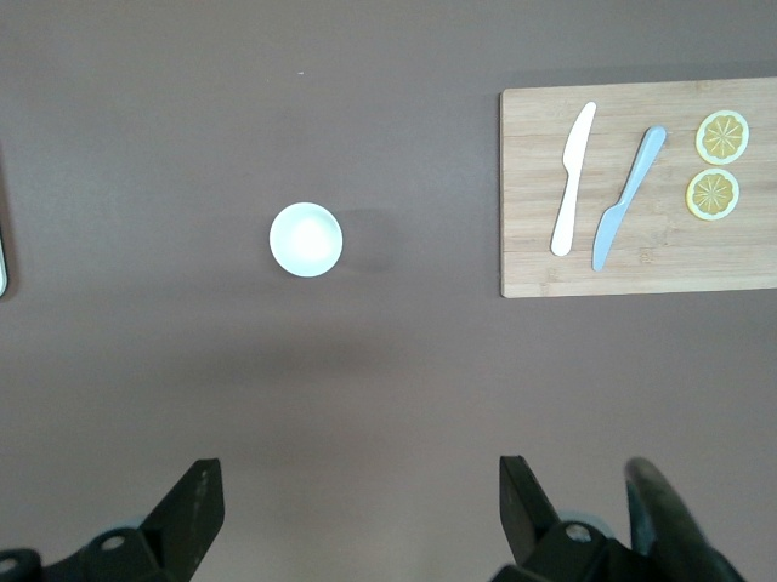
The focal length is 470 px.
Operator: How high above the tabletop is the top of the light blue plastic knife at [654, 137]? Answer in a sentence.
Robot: Measured up from the tabletop, the highest point of the light blue plastic knife at [654, 137] is at 0.018 meters.
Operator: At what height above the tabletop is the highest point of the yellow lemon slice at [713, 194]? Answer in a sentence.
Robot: Measured up from the tabletop, the highest point of the yellow lemon slice at [713, 194] is at 0.016 meters.
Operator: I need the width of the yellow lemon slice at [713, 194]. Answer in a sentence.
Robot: Edge to edge, the yellow lemon slice at [713, 194] spans 0.059 meters.
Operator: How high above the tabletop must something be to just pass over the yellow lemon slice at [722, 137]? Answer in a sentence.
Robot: Measured up from the tabletop, the highest point of the yellow lemon slice at [722, 137] is at 0.016 meters.
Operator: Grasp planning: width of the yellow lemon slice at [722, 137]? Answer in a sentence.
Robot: The breadth of the yellow lemon slice at [722, 137] is about 0.057 meters.
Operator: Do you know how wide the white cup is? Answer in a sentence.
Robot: The white cup is approximately 0.074 meters in width.
